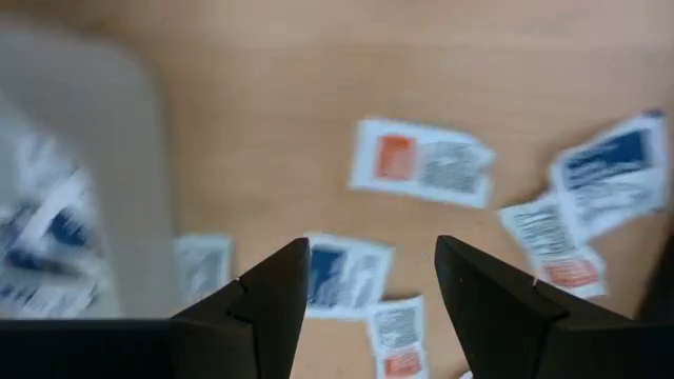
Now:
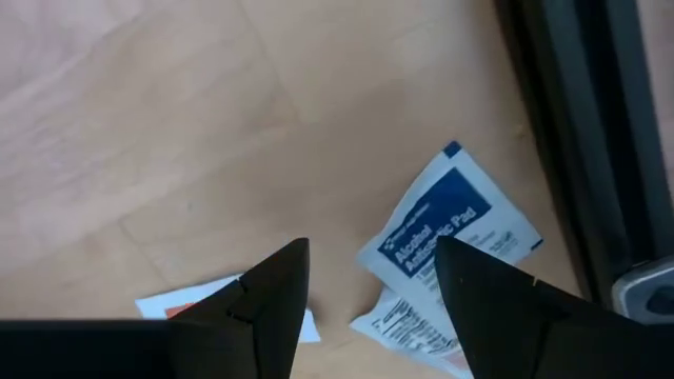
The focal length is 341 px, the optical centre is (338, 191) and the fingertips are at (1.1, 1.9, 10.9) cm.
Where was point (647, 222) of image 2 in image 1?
out of view
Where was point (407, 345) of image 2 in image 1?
[530, 242]
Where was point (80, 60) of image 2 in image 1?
out of view
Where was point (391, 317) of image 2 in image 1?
[536, 215]
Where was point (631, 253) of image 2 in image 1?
out of view
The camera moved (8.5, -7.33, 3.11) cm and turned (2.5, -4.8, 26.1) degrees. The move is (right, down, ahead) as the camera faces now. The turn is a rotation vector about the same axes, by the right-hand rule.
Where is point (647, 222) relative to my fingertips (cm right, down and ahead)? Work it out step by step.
Same point in image 1: out of view, so can't triangulate
Estimated depth ≈ 9.1 cm
Right of the camera ≈ 8.4 cm
Down from the camera ≈ 0.8 cm
From the fingertips = (right, down, depth) − fingertips = (8.4, 0.8, 9.1) − (1.1, 1.9, 10.9) = (7.3, -1.1, -1.8) cm
Between the fingers? no
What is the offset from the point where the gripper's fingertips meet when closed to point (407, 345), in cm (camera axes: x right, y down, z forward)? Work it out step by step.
Same point in image 1: (530, 242)
Lens distortion: small
Corrected for the turn = (530, 242) rotated by (-2.5, 4.8, -26.1) degrees = (576, 158)
Parallax in y = 158 − 345 = -187 px
Pixels from centre = 158 − 191 = -33 px
Depth = (focal length × move down − pixels from centre × move ahead) / parallax = (341 × (-7.33) − (-33) × 3.11) / (-187) = (-2499.53 − (-102.63)) / (-187) = -2396.9 / (-187) = 12.8 cm
Right of the camera = (x − centre x) × depth / focal length = (407 − 338) × 12.8 / 341 = 2.6 cm
Down from the camera = (y − centre y) × depth / focal length = (345 − 191) × 12.8 / 341 = 5.8 cm
From the fingertips = (right, down, depth) − fingertips = (2.6, 5.8, 12.8) − (1.1, 1.9, 10.9) = (1.5, 3.9, 1.9) cm
Between the fingers? no
